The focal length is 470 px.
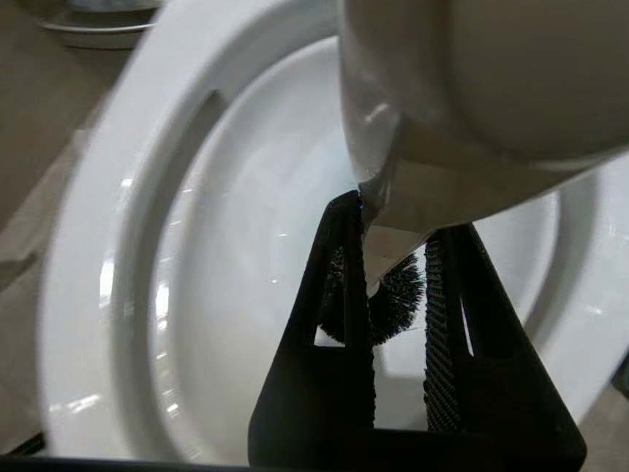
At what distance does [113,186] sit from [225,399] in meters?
0.178

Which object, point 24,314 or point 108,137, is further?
point 24,314

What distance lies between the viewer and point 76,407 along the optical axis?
11.00 inches

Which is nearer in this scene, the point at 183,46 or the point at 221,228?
the point at 183,46

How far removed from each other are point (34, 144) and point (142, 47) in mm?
497

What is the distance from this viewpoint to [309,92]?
1.339ft

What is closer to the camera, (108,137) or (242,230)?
(108,137)

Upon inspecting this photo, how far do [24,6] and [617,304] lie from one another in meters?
0.712

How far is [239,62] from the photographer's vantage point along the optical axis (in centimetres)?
34.5

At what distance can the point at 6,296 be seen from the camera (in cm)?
74.5

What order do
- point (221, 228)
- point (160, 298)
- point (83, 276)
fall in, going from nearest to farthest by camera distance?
1. point (83, 276)
2. point (160, 298)
3. point (221, 228)

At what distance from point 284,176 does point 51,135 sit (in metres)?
0.493

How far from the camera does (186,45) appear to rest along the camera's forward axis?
1.059 feet

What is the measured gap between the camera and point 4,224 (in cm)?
75.8

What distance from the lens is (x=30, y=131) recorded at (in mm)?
704

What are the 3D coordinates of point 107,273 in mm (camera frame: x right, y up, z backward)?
(-127, -23, -299)

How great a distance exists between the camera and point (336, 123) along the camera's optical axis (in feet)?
1.448

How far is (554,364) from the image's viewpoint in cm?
27.0

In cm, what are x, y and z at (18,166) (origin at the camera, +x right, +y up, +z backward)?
(-43.7, 10.3, -72.2)

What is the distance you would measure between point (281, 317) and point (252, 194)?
0.114 m

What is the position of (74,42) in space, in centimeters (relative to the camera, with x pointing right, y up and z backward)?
(-24.3, 19.8, -49.2)

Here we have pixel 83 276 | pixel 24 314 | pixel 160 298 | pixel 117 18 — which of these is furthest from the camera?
pixel 24 314

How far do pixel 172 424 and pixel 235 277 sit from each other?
0.132 m
